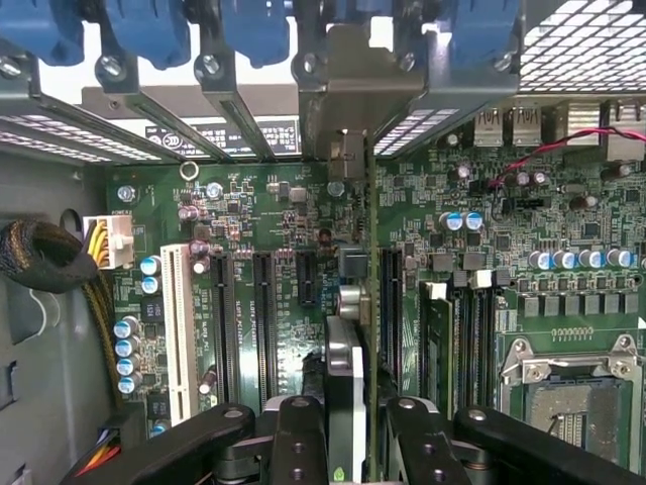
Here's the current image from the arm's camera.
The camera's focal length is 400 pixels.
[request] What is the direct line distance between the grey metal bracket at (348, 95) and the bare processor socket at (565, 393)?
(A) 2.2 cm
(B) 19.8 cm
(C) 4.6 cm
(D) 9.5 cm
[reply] (B)
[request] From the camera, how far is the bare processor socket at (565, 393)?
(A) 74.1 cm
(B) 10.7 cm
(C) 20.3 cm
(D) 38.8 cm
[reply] (C)
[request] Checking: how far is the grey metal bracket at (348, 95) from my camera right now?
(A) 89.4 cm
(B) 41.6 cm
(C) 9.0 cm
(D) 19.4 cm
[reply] (C)
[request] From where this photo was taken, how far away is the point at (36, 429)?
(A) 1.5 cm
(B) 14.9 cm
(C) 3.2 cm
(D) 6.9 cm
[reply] (B)
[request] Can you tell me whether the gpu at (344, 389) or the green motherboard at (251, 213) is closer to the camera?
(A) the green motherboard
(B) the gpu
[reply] (B)
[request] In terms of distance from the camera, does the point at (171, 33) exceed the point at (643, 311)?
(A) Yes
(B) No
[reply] (B)
